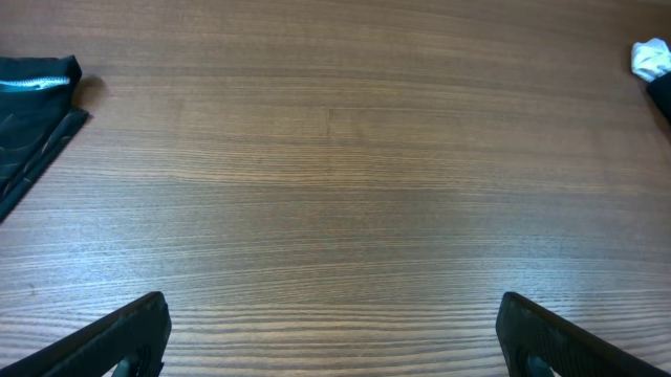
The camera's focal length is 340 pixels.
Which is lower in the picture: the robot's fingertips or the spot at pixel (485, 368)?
In the picture, the spot at pixel (485, 368) appears lower than the robot's fingertips.

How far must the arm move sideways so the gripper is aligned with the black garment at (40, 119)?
About 277 mm left.

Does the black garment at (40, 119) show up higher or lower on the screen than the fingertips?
In the image, the black garment at (40, 119) appears higher than the fingertips.

